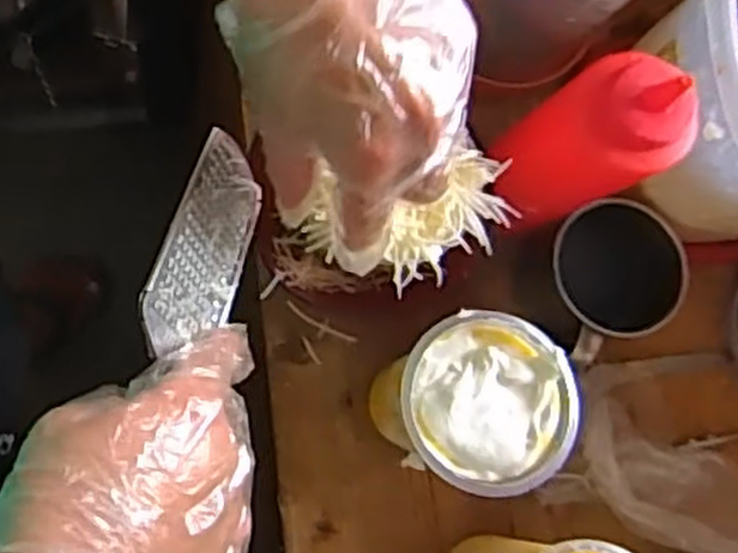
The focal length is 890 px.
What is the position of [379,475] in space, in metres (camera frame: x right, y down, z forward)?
(0.004, 0.131, 0.610)

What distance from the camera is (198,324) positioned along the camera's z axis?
391mm

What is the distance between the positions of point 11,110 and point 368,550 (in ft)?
3.609

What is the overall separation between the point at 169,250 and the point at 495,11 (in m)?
0.307

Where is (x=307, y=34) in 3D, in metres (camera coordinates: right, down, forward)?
(-0.024, -0.092, 0.335)

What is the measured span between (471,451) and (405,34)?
8.90 inches

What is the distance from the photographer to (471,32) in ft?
1.228

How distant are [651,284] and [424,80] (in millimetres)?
383

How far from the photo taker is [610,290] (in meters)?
0.691

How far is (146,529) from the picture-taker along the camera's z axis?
10.93 inches

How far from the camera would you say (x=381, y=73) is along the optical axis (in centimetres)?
34.5

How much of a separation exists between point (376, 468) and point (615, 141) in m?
0.267

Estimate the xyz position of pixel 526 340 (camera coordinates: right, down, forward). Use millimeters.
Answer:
(79, 33, 490)

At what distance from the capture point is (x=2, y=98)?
1.395m

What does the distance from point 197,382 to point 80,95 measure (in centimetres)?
118.2

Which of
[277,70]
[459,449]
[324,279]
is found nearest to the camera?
[277,70]

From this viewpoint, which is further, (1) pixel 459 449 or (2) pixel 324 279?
(2) pixel 324 279

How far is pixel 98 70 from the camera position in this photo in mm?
1347

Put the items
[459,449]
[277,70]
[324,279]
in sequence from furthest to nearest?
[324,279], [459,449], [277,70]

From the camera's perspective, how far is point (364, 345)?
613 millimetres

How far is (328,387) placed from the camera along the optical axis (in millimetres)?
605

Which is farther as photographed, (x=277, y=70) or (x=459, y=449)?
(x=459, y=449)
